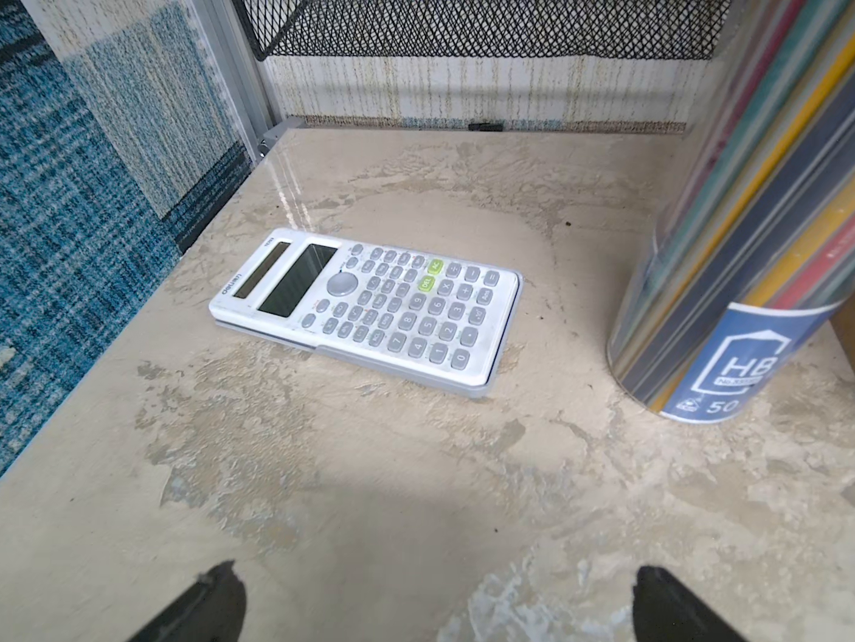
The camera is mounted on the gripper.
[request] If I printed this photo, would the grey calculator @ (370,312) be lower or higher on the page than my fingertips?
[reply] higher
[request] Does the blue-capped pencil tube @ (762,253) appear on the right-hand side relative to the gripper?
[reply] yes
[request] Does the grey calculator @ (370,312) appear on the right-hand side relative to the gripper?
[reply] no
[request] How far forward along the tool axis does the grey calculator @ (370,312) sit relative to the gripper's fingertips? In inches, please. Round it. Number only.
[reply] 6
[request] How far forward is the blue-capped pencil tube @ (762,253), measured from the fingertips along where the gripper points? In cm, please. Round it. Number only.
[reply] 6
